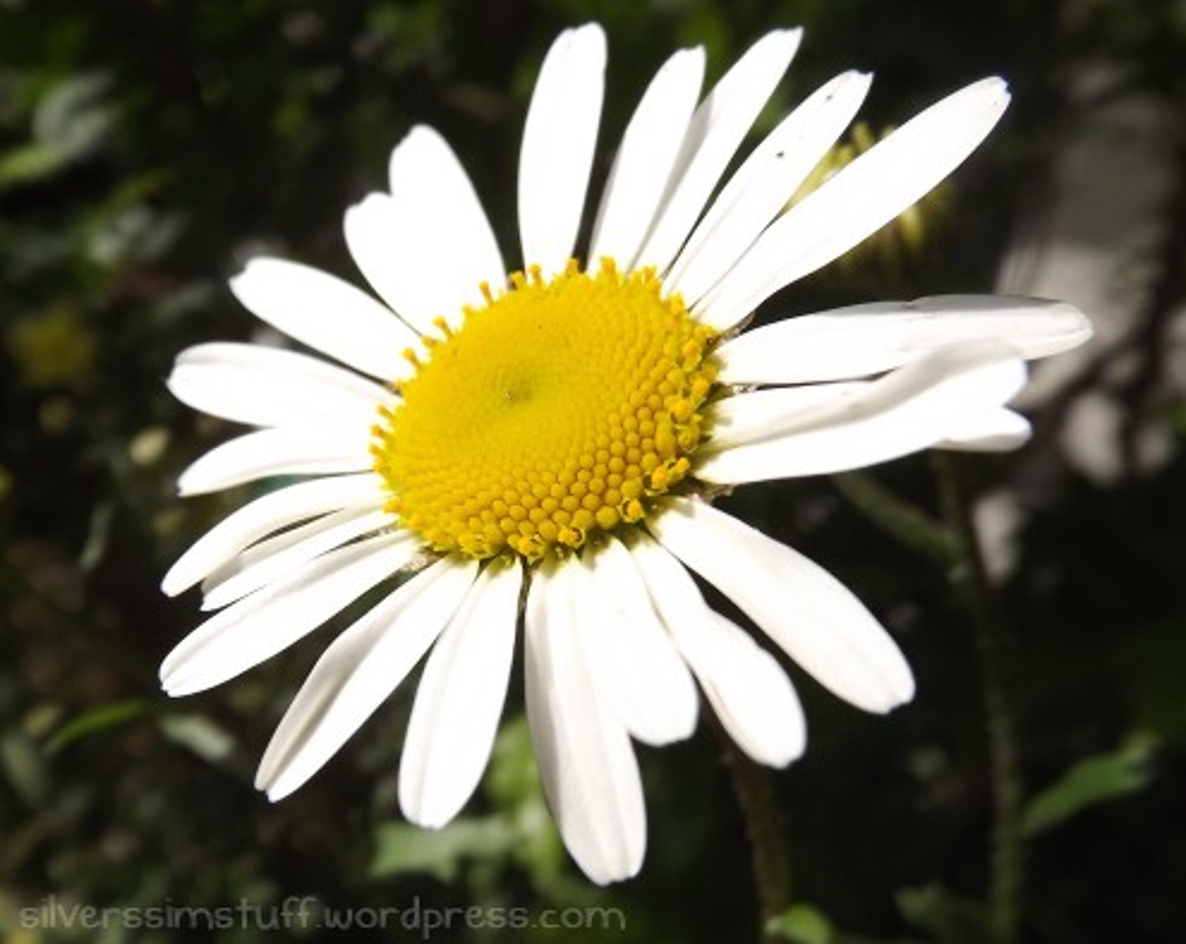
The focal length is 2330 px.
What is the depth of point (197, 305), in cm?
17.8
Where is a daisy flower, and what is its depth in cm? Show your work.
Location: (585, 442)
Edges: (176, 693), (1002, 111)
Apparent size = √((1002 - 176)² + (693 - 111)²) = 1010 px
True size ≈ 5.3 cm
Distance from the camera = focal length × true size / apparent size = 2330 × 5.3 / 1010 = 12.2 cm
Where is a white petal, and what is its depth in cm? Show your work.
Location: (894, 339)
Edges: (722, 358), (1081, 315)
Apparent size = √((1081 - 722)² + (358 - 315)²) = 362 px
True size ≈ 1.8 cm
Distance from the camera = focal length × true size / apparent size = 2330 × 1.8 / 362 = 11.6 cm
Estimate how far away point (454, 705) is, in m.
0.115
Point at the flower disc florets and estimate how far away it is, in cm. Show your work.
Location: (547, 415)
Edges: (389, 509), (700, 324)
Apparent size = √((700 - 389)² + (509 - 324)²) = 362 px
True size ≈ 1.9 cm
Distance from the camera = focal length × true size / apparent size = 2330 × 1.9 / 362 = 12.2 cm
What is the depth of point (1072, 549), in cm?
18.5
